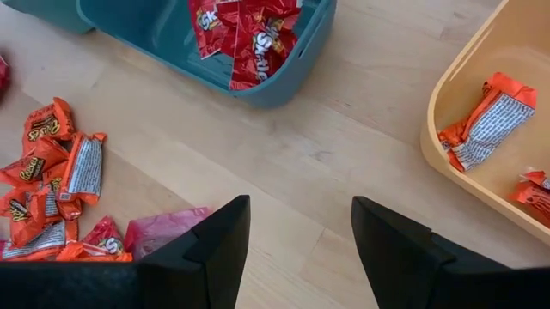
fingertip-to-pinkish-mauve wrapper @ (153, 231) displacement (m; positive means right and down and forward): (-0.130, 0.106, 0.129)
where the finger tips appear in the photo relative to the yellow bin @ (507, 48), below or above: below
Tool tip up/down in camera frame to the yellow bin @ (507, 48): up
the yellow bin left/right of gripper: right
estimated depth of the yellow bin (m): 0.215
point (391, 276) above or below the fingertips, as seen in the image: below
